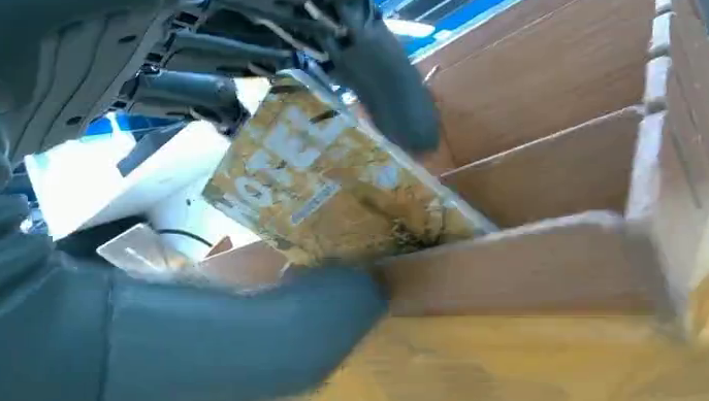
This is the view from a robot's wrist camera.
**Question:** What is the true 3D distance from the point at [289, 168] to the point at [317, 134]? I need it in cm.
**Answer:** 1.2 cm

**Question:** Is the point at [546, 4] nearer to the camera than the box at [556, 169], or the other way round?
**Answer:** the box at [556, 169]

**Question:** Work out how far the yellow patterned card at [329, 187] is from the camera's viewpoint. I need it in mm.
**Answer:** 89 mm

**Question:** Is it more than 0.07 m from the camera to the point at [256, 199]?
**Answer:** yes

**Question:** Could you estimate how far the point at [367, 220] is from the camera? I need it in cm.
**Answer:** 9.1 cm

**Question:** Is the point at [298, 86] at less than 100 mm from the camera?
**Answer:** yes

